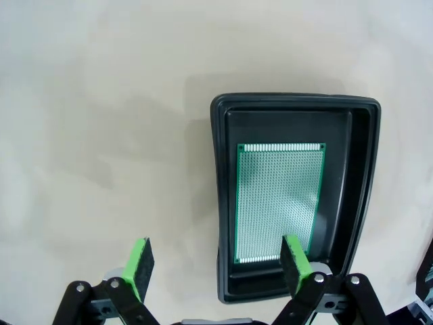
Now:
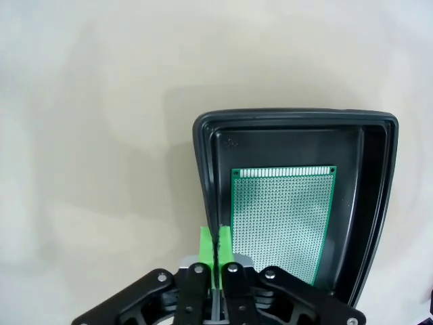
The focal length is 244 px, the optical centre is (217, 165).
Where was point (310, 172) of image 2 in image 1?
[303, 148]
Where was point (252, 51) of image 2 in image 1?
[257, 45]
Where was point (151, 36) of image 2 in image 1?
[175, 31]
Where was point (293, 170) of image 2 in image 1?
[288, 145]
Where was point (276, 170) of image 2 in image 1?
[274, 146]
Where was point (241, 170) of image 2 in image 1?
[245, 145]
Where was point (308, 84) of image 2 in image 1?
[302, 73]
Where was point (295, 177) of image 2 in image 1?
[291, 151]
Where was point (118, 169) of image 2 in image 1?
[144, 141]
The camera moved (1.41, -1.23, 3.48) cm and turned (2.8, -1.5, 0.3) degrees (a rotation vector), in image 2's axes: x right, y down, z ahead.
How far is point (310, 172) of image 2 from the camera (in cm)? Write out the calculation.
In image 1: (303, 148)
Lens distortion: too large to triangulate
Estimated depth ≈ 17.1 cm
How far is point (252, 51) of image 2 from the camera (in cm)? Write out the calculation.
In image 1: (257, 45)
Lens distortion: too large to triangulate
Estimated depth ≈ 14.8 cm
